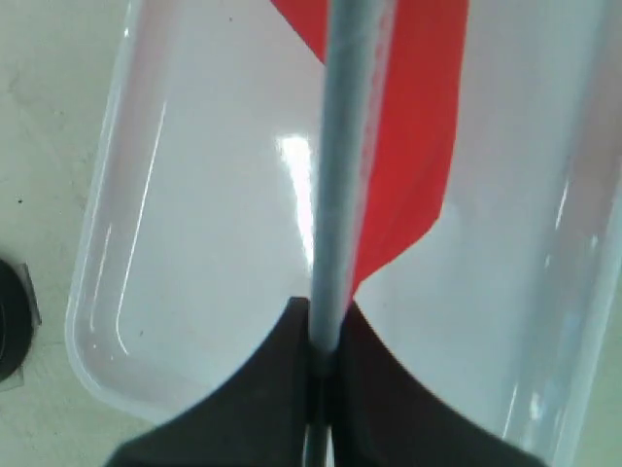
Comparing how far the spot at (572, 46) and the spot at (62, 125) are from the camera, the farther is the spot at (62, 125).
In this image, the depth of the spot at (507, 160) is roughly 0.169 m.
In camera coordinates, the spot at (144, 307) has a depth of 0.204 m.
From the viewpoint of this photo, the spot at (74, 189) is 0.215 m away.
The distance from the camera to the spot at (39, 351) is 0.220 m.
The camera's distance to the spot at (212, 282) comes out to 0.197 m.
The direct distance between the spot at (144, 307) and the spot at (507, 160) works out to 0.155 m.
The 3D distance between the spot at (39, 351) and the spot at (62, 125) comes to 0.103 m.
